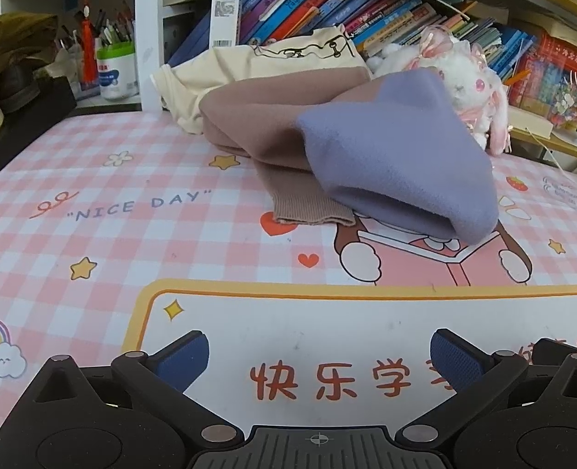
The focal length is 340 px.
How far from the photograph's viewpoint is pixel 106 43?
0.551 meters

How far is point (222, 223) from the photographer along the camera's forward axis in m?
0.301

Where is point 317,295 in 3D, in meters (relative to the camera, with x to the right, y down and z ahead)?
(0.021, 0.044, 0.245)

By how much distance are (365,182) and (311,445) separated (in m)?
0.235

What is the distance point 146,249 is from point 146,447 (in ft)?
0.781

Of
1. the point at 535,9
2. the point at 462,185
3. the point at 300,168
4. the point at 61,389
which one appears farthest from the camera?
the point at 535,9

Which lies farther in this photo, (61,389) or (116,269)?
(116,269)

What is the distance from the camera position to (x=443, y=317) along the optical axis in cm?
23.4

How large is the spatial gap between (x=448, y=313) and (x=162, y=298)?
8.38 inches

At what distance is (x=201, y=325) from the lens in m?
0.220

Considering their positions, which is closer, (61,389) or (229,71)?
(61,389)

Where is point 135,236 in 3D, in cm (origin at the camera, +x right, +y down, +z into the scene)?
(-13.5, 0.1, 28.2)

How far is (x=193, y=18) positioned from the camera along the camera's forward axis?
52.1 cm

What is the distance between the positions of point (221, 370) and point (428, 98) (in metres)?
0.336

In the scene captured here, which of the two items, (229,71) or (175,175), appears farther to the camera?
(229,71)

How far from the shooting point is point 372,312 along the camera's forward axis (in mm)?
236

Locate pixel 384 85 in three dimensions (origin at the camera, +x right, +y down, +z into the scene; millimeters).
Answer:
(106, -171, 356)

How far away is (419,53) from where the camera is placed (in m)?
0.400

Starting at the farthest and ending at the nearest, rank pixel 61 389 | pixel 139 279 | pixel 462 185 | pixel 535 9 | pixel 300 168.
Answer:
pixel 535 9 > pixel 300 168 > pixel 462 185 > pixel 139 279 > pixel 61 389

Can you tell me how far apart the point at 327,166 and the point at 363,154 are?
33mm

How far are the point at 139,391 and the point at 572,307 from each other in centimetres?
35.3

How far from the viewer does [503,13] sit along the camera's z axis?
468mm

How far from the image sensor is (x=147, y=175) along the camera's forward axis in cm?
35.8
